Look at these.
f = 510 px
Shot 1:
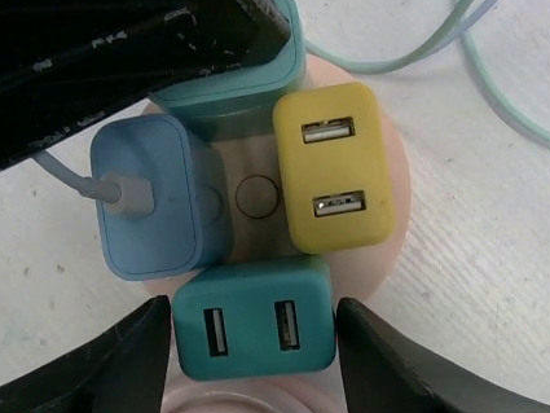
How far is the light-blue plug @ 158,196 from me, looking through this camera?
approx. 13.1 cm
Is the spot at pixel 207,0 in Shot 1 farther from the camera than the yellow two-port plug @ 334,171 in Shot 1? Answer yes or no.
no
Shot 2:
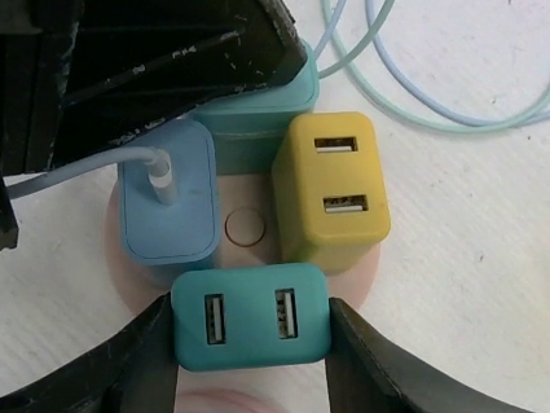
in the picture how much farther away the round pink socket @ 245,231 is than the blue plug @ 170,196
approx. 4.5 cm
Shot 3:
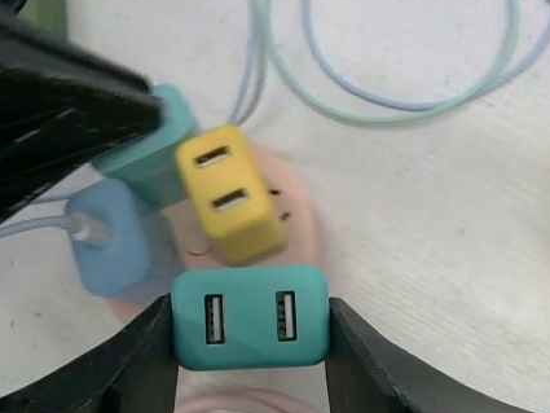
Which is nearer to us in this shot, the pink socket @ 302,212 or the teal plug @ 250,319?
the teal plug
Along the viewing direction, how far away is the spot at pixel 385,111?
approx. 25.8 cm
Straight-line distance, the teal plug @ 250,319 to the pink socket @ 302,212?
approx. 12.4 cm
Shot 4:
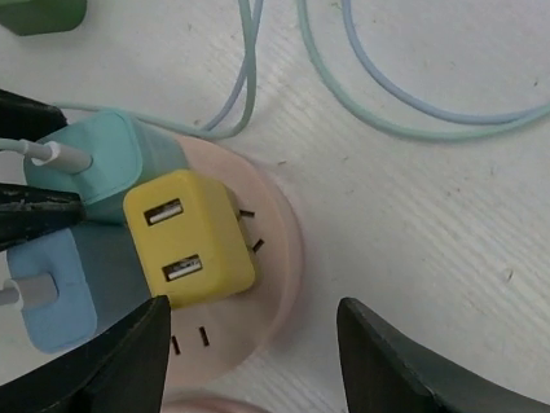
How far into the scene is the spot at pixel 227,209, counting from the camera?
approx. 16.5 cm
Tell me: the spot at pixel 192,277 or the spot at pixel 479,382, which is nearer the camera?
the spot at pixel 479,382
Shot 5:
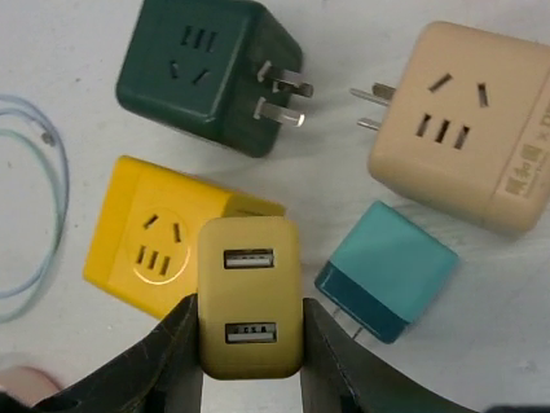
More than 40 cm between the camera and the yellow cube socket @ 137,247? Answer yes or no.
no
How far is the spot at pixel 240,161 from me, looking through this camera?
approx. 25.8 cm
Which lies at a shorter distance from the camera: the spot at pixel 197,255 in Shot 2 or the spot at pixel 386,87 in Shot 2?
the spot at pixel 197,255 in Shot 2
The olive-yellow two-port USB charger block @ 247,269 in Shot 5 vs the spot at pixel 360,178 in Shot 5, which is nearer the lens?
the olive-yellow two-port USB charger block @ 247,269 in Shot 5
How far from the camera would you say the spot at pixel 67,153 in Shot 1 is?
approx. 20.9 cm
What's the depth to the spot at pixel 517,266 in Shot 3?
approx. 23.0 cm
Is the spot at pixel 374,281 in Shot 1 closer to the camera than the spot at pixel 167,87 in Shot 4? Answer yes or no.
yes
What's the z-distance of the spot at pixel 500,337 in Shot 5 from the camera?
approx. 20.4 cm
